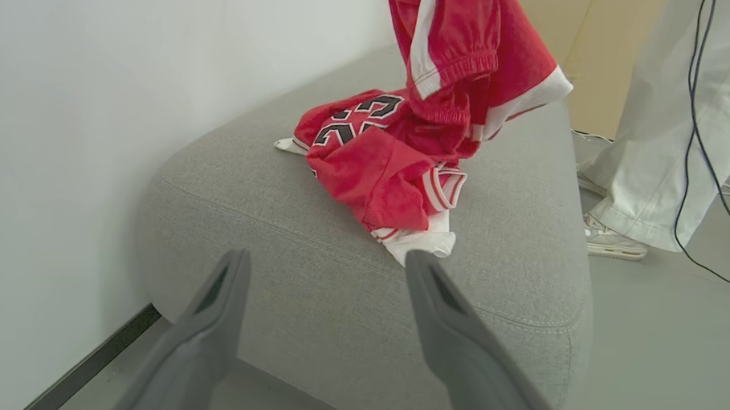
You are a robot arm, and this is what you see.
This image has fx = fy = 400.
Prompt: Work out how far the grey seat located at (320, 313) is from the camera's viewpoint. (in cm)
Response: 42.1 cm

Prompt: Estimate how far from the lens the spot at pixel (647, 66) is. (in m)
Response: 0.887 m

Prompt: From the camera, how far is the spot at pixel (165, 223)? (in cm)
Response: 46.4 cm

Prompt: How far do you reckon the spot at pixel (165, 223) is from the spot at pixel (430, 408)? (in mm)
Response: 375 mm

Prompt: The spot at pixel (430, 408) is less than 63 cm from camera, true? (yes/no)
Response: yes

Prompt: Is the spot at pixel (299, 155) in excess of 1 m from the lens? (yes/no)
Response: no

